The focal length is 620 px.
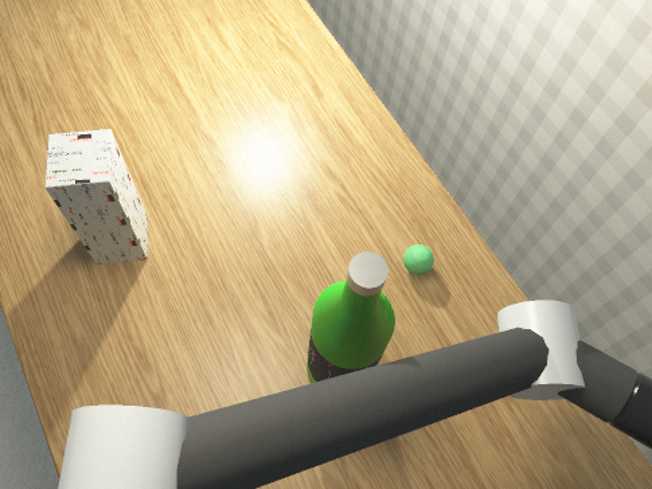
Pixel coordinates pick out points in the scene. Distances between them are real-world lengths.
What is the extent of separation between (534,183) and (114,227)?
2.356ft

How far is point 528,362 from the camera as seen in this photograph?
504 mm

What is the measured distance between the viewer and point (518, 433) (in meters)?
0.729

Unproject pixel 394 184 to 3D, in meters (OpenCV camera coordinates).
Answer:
(0.094, -0.082, 0.860)

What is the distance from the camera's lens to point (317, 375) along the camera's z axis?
670 millimetres

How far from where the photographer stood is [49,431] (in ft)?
2.285

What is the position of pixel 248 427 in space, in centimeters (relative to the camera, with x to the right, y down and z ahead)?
(-4.4, 10.4, 35.8)

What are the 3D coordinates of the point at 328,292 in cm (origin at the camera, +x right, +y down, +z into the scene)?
(0.2, 4.3, 56.9)

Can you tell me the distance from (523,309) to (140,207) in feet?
1.557

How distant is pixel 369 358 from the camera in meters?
0.570

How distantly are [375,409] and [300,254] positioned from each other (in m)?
0.415

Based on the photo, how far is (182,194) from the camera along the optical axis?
83.5 cm

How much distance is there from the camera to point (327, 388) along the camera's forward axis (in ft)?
1.323

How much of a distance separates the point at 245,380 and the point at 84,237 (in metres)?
0.252

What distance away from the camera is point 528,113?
101.8 centimetres

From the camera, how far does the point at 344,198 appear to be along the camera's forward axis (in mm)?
847

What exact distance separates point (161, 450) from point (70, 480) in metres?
0.046

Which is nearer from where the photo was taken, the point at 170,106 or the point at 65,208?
the point at 65,208

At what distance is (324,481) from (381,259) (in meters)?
0.330
